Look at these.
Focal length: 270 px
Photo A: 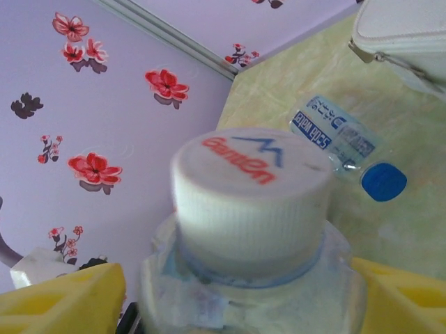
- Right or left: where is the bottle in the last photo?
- right
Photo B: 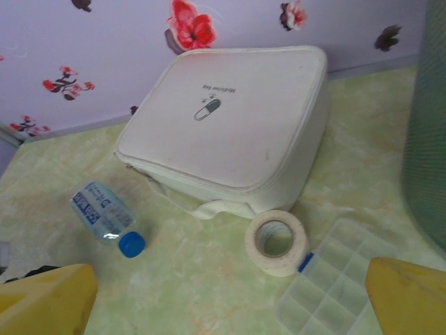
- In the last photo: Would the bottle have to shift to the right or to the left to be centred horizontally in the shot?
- right
